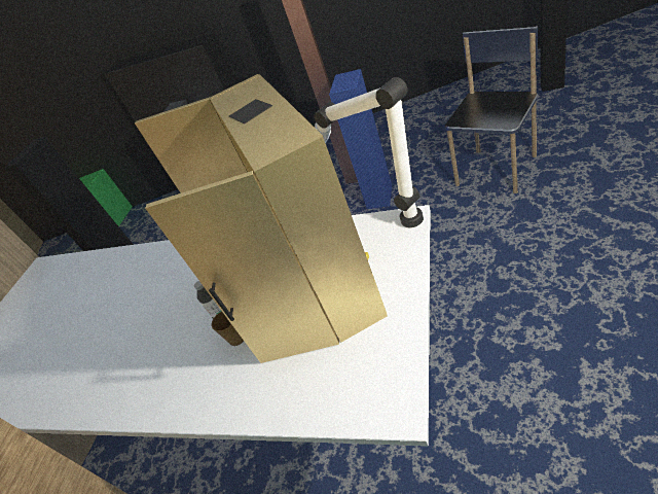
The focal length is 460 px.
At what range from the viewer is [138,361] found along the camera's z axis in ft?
5.124

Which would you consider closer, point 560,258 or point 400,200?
point 400,200

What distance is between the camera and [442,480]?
1837 mm

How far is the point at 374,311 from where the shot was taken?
4.396 feet

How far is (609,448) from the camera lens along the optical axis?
1.738m

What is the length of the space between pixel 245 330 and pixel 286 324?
11.7 cm

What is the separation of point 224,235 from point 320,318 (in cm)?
37.9

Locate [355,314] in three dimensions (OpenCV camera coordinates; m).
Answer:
(0.075, 0.192, 1.314)

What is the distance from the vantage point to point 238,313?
123.4cm

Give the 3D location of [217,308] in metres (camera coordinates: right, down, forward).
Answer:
(-0.377, 0.207, 1.556)

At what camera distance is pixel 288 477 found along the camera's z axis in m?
2.037

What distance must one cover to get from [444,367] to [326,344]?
1039 mm

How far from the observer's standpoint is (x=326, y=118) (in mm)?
1528

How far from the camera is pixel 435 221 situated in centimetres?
290.7

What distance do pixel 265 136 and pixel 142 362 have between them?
948 millimetres

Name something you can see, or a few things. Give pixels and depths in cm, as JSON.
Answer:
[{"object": "cup", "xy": [228, 332], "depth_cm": 141.7}, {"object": "tile", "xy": [250, 111], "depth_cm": 117.4}]

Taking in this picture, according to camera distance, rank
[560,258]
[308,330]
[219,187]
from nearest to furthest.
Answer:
[219,187] < [308,330] < [560,258]

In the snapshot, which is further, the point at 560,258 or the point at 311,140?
the point at 560,258
